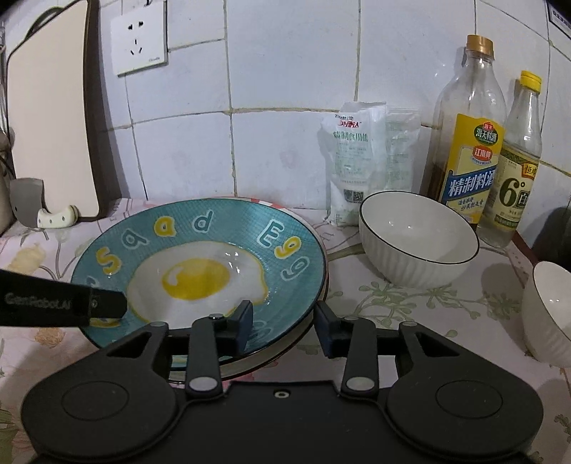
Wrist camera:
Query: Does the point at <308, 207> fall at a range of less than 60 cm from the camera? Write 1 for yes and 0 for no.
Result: 1
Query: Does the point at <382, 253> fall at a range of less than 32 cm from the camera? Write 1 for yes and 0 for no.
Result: 1
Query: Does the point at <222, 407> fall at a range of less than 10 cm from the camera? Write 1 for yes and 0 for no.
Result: 1
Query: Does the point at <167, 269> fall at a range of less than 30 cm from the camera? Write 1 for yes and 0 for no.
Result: 1
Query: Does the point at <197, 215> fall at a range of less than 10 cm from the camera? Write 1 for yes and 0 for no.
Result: 0
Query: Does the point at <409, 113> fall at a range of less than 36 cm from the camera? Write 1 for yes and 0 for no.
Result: 1
